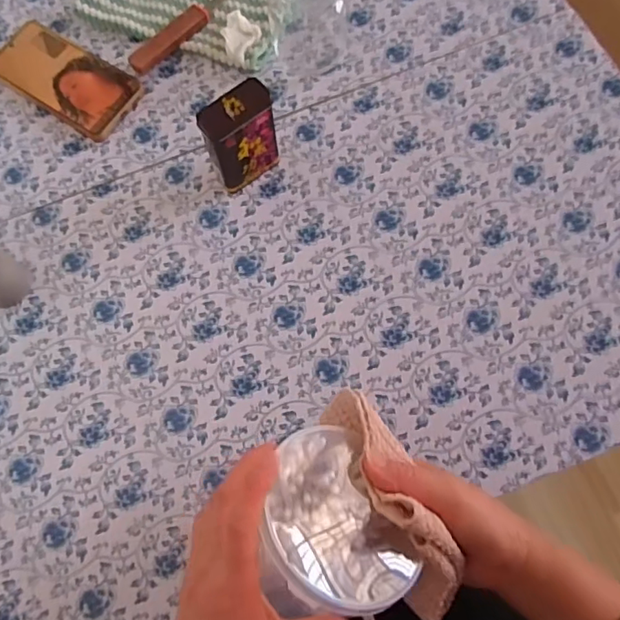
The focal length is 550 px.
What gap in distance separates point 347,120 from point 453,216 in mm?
143

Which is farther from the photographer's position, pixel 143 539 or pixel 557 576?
pixel 143 539

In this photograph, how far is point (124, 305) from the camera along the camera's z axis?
1.605 ft

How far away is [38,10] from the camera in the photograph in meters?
0.610

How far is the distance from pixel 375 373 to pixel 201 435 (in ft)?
0.505

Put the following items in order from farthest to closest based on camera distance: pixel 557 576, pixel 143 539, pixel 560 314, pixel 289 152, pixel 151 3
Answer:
pixel 151 3 > pixel 289 152 > pixel 560 314 > pixel 143 539 > pixel 557 576

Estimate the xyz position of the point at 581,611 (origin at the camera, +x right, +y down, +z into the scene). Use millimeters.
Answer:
(154, 172, 321)

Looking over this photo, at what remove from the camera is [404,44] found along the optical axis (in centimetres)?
57.4

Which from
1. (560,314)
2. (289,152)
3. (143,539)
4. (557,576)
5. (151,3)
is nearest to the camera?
(557,576)

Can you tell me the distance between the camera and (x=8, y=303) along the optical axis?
1.603ft

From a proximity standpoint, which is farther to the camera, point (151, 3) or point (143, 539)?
point (151, 3)

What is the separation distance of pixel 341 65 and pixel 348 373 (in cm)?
32.1

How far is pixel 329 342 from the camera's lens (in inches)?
18.66

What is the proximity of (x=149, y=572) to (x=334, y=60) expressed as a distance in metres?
0.504

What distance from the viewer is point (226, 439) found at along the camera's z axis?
449 millimetres

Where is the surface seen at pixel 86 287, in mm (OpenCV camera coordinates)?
(-207, -21, 495)

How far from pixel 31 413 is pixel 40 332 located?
0.238 feet

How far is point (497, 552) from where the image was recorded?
327 mm

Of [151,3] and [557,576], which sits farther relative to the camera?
[151,3]

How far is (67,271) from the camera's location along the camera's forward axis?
501mm

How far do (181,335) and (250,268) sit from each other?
3.41 inches

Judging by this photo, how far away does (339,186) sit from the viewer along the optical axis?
0.523 m

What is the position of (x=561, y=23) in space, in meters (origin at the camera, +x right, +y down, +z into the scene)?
(0.252, -0.291, 0.574)
